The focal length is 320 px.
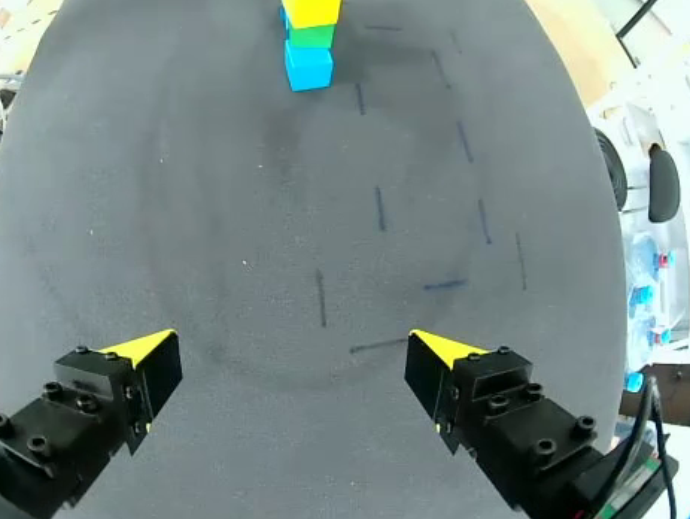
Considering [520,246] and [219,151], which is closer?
[219,151]

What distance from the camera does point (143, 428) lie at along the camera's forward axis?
6.8 centimetres

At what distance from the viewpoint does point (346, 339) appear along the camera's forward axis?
20.1 centimetres

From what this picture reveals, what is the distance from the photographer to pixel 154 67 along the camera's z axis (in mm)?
201

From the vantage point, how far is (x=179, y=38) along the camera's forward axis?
0.21 meters

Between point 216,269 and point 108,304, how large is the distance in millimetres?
92

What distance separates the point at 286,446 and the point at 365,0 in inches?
15.57

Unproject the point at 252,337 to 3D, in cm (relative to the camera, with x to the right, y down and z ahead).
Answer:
(-5.8, 5.1, 19.3)

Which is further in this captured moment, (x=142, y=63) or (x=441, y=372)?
(x=142, y=63)

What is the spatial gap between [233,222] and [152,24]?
23.7 centimetres

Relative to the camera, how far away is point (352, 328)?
7.97 inches

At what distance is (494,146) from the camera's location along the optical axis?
234 mm

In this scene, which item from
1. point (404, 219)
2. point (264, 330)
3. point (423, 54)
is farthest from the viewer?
point (423, 54)

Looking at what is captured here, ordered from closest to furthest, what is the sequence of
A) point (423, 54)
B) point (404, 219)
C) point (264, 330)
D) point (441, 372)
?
1. point (441, 372)
2. point (264, 330)
3. point (404, 219)
4. point (423, 54)

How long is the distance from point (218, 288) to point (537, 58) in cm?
40.3

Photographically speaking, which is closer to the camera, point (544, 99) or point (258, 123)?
point (258, 123)

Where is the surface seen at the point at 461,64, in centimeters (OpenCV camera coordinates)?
(11.6, -17.7, 24.1)

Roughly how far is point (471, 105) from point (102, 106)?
32.8cm

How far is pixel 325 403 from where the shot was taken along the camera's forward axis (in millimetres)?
195

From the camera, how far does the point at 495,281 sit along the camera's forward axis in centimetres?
22.0

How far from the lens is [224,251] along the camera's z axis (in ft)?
0.64

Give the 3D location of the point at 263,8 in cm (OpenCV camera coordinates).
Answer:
(-7.1, -23.7, 22.1)

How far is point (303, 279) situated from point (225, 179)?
87mm
